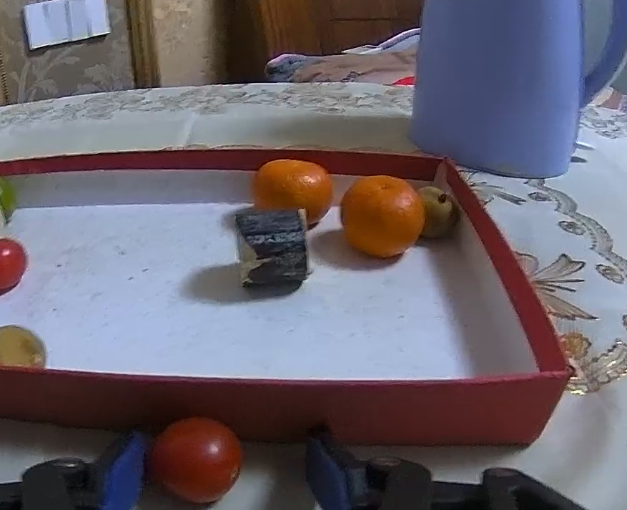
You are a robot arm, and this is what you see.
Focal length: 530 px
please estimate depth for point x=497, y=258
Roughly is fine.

24 centimeters or so.

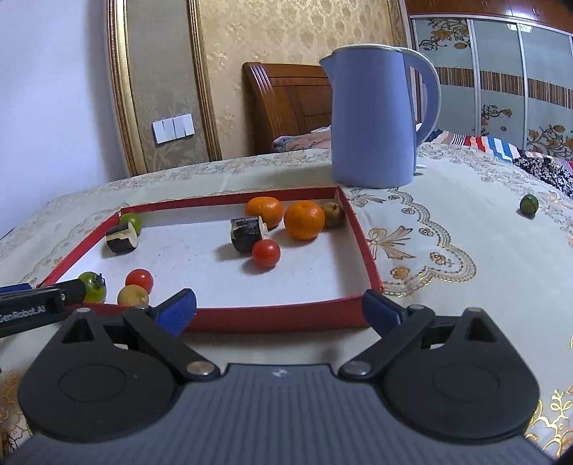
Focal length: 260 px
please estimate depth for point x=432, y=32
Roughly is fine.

233 centimeters or so.

